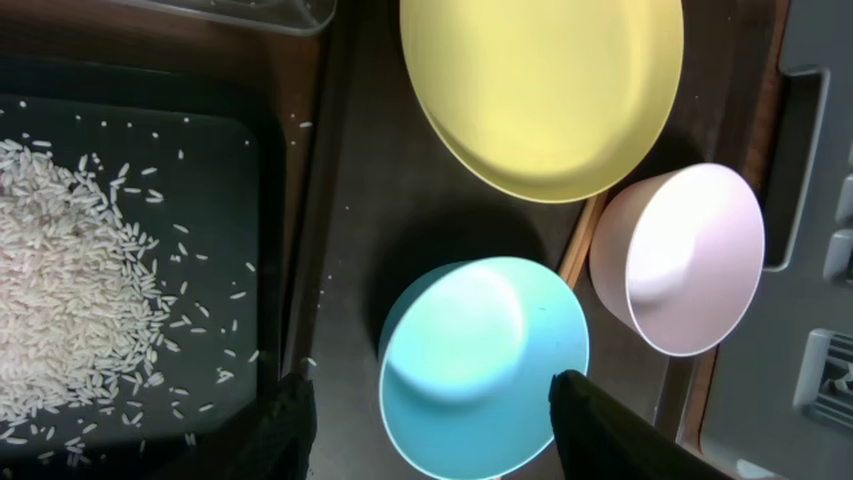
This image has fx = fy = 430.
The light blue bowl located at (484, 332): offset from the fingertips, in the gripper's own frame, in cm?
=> right 3.4, then down 9.6, then forward 14.4
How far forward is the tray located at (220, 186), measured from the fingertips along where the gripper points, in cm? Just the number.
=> 12.4
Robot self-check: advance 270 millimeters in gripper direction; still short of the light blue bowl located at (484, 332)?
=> no
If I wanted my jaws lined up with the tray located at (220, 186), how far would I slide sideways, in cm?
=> left 9.9
